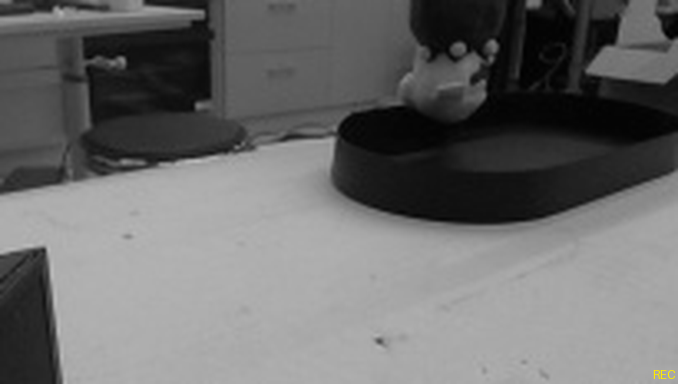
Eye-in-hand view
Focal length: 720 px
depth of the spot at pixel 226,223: 38 cm.
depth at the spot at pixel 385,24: 348 cm.
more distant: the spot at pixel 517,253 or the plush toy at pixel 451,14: The plush toy at pixel 451,14.
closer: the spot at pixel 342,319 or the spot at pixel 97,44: The spot at pixel 342,319.
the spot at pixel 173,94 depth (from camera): 285 cm.
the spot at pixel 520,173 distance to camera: 39 cm.
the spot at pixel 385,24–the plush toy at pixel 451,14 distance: 307 cm.
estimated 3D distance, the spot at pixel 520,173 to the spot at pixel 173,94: 259 cm.
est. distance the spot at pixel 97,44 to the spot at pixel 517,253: 231 cm.
